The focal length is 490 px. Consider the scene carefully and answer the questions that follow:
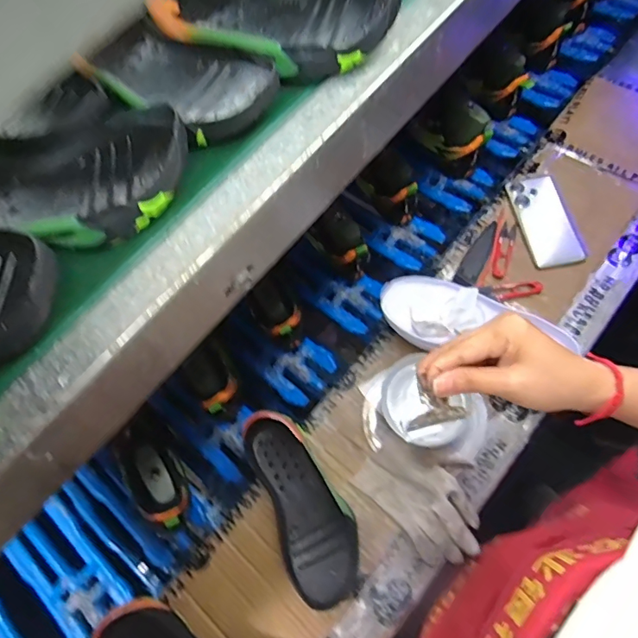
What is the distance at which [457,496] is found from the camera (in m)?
0.586

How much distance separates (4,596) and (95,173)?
0.668 m

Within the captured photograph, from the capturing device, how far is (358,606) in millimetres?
579

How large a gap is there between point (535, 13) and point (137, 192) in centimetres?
80.4

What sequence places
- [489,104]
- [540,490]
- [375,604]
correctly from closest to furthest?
[375,604] → [489,104] → [540,490]

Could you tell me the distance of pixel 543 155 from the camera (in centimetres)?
78.2

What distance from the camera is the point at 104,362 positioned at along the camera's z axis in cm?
32.9

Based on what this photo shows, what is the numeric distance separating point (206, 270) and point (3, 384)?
0.153 m

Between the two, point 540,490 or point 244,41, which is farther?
point 540,490

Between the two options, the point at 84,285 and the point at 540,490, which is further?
the point at 540,490

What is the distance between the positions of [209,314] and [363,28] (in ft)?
0.853

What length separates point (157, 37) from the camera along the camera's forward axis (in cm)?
42.5

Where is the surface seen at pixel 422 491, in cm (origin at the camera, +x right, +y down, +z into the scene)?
(12.8, 21.2, 60.4)

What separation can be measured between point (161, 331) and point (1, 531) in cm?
16.5

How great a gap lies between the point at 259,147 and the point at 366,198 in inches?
19.00

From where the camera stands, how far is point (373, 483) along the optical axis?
620 mm

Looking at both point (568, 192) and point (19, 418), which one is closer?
point (19, 418)

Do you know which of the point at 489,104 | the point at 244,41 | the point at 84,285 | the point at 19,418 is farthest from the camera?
the point at 489,104

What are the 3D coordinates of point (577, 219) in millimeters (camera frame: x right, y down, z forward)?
(384, -147, 720)

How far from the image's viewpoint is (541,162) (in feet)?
2.547

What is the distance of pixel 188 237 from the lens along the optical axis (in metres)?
0.353

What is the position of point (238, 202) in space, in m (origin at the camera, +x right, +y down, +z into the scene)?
(-0.060, -0.087, 0.362)

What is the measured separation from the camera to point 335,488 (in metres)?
0.625
